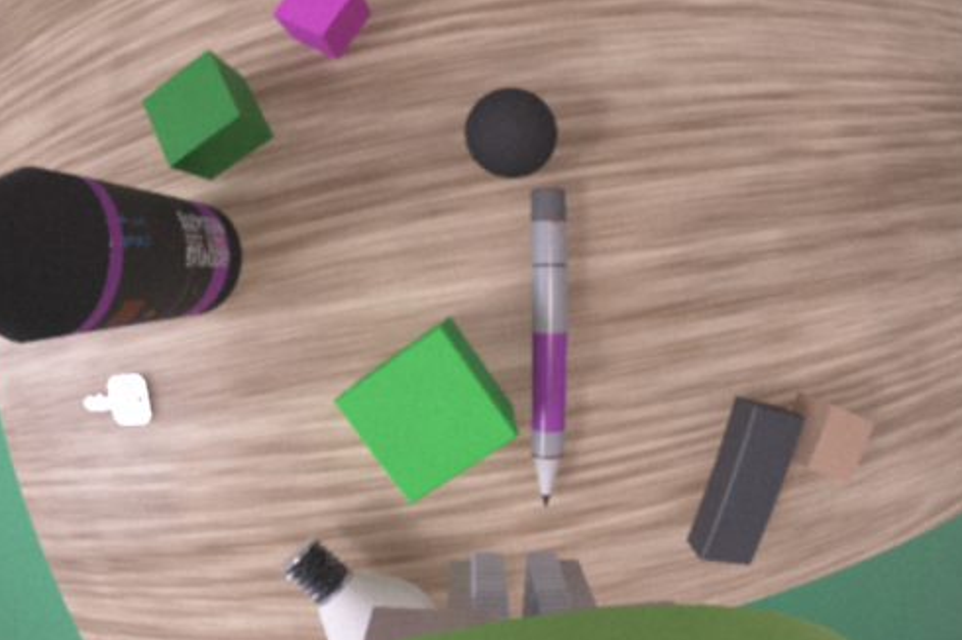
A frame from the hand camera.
Input: How far do I need to slide sideways to line up with the bulb (mm)?
Output: About 64 mm left.
Input: How far forward along the approach axis does the bottle sit relative to the gripper's fingertips (mm)?
Output: Close to 28 mm.
Input: How much should the end effector move right or left, up or down, and forward or back to get to the block at (207,118) (mm)?
Output: Travel 121 mm left, 137 mm up and 114 mm forward.
Input: How far forward of the tool tip is the bulb, along the tool axis (mm)?
Output: The bulb: 119 mm.
Input: Up or down in my own frame, to aim at the ball?
Output: Move the hand up.
Input: The bottle: left or right of the hand?
Output: left
Input: In the eye-in-hand camera, how far vertically is the block at (430,411) from the gripper's approach line (mm)?
Output: Around 15 mm up, I think.
Input: How far off are the gripper fingertips from the marker (mm)?
Output: roughly 145 mm
